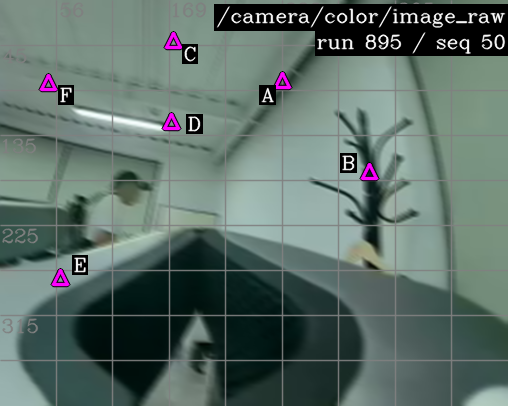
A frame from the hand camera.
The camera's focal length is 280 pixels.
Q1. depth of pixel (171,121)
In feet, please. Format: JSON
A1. {"answer_ft": 13.0}

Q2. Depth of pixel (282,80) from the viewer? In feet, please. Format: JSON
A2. {"answer_ft": 7.9}

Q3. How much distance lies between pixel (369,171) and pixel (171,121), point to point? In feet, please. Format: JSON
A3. {"answer_ft": 11.6}

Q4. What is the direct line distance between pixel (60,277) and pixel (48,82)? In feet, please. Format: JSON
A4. {"answer_ft": 12.4}

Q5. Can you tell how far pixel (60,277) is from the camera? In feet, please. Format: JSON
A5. {"answer_ft": 0.2}

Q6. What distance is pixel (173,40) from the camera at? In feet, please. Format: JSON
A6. {"answer_ft": 7.1}

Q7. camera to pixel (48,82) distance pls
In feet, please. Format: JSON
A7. {"answer_ft": 8.7}

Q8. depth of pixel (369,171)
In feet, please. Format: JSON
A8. {"answer_ft": 3.3}

